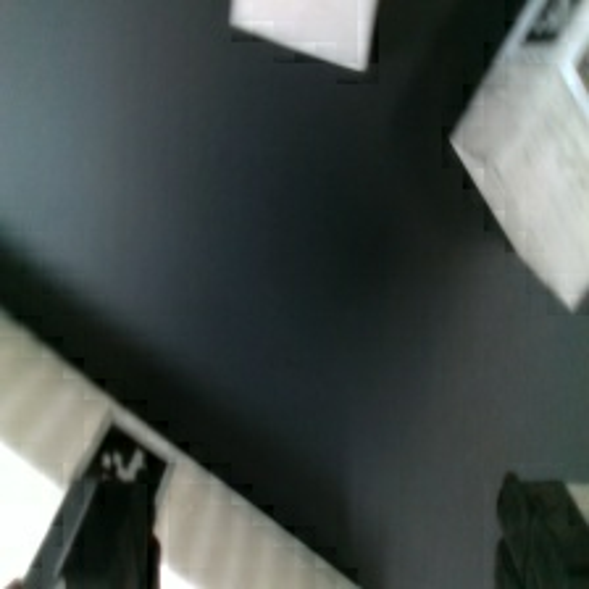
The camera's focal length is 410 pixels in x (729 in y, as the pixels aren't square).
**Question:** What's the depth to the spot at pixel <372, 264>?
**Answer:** 131 millimeters

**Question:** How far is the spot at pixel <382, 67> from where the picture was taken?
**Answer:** 121 millimeters

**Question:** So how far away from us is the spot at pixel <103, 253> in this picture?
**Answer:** 135 millimeters

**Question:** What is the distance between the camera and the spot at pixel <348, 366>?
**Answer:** 137 millimeters

